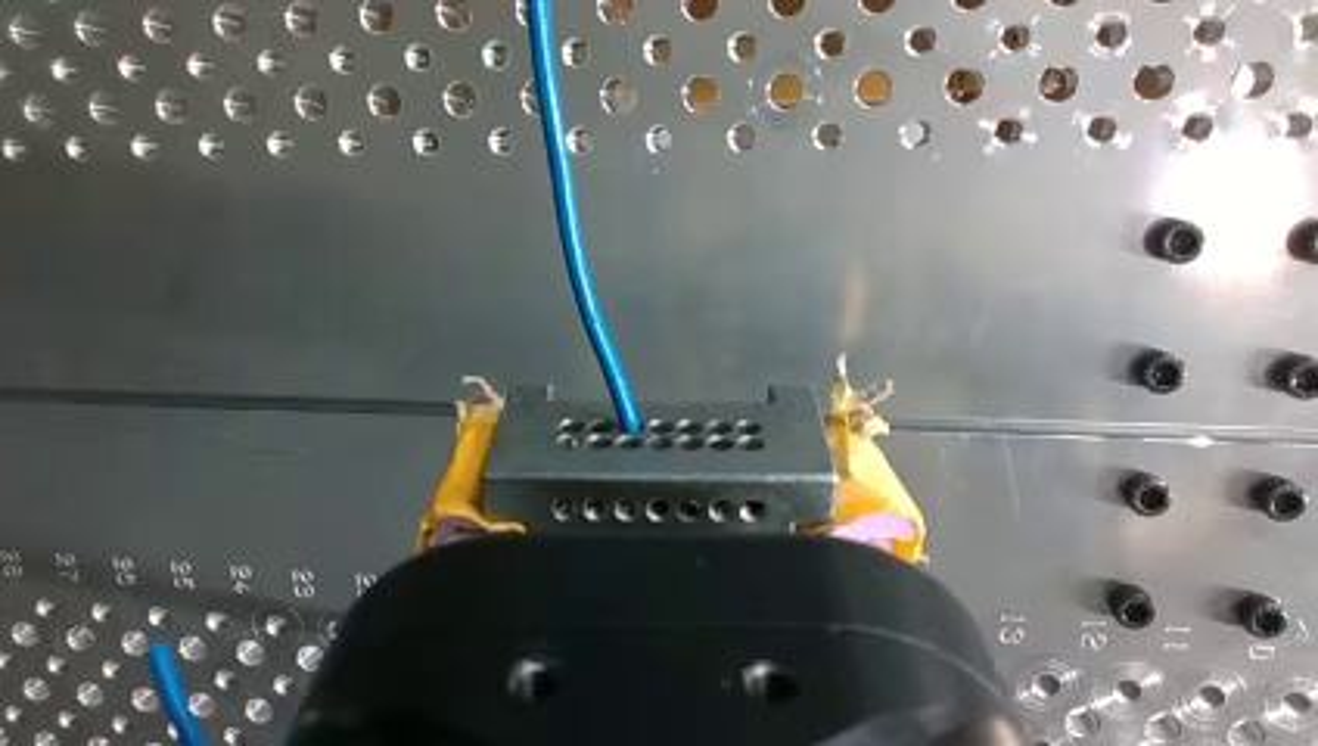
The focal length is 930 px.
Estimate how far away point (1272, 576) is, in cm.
22.6
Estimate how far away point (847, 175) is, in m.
0.219
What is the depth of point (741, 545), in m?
0.087
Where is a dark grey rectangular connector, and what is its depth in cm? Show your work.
Location: (725, 467)
Endpoints: (489, 463), (827, 459)
Apparent size = √((827 − 489)² + (463 − 459)²) = 338 px
Actual size ≈ 4.4 cm
Distance from the camera = focal length × actual size / apparent size = 930 × 4.4 / 338 = 12.1 cm
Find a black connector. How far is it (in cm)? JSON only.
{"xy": [1173, 240], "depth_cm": 20.9}
